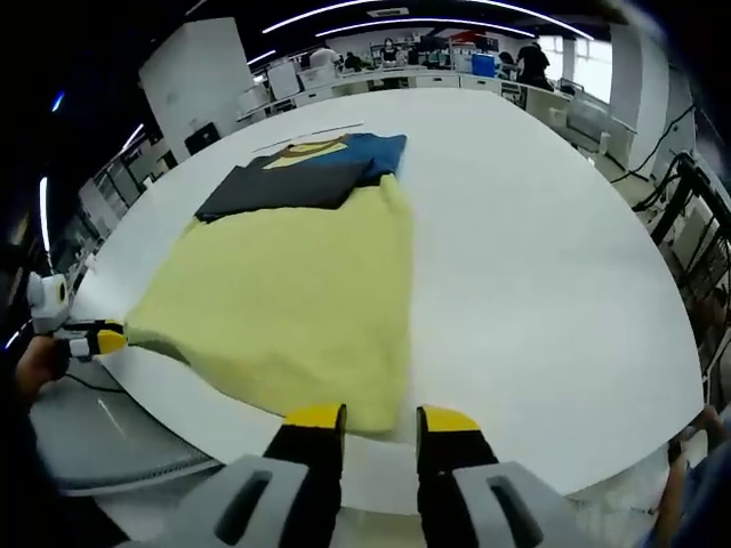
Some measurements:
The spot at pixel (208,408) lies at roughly 13.3 cm from the camera.
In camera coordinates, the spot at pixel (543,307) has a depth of 13.7 cm.
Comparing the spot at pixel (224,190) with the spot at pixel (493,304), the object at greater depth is the spot at pixel (224,190).
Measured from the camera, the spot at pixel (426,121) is 38.4 cm away.
